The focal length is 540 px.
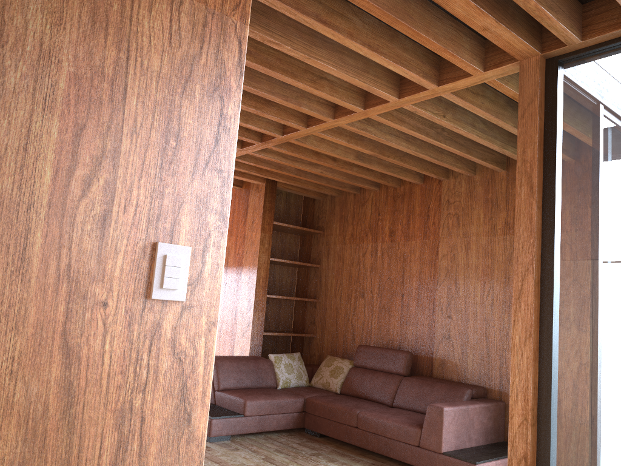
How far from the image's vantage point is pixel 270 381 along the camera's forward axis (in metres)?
4.92

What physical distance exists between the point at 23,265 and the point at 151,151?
35 cm

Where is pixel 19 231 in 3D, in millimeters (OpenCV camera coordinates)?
(-565, -9, 1014)

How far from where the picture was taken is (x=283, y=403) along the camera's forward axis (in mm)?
4477

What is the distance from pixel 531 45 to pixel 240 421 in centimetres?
331

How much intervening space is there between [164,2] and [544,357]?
2008mm

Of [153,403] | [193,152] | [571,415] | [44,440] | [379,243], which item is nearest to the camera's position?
[44,440]

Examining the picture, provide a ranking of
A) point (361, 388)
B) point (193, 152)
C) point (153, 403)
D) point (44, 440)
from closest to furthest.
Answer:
point (44, 440), point (153, 403), point (193, 152), point (361, 388)

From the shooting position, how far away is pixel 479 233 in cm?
450

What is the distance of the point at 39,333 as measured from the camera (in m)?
1.03

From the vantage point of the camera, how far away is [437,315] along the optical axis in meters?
4.69

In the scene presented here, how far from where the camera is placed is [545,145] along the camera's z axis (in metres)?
2.45

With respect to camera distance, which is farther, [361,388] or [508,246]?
[361,388]

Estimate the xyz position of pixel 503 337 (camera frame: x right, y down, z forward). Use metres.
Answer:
(1.44, 0.79, 4.19)

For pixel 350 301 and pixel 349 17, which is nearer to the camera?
pixel 349 17

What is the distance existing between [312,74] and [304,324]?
11.6 feet

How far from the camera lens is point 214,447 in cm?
392

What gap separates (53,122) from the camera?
106 centimetres

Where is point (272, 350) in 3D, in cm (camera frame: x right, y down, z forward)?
(-52, 127, 598)

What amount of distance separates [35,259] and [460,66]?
7.31 ft

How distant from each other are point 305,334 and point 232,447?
1934 mm

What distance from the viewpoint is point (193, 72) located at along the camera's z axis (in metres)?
1.27
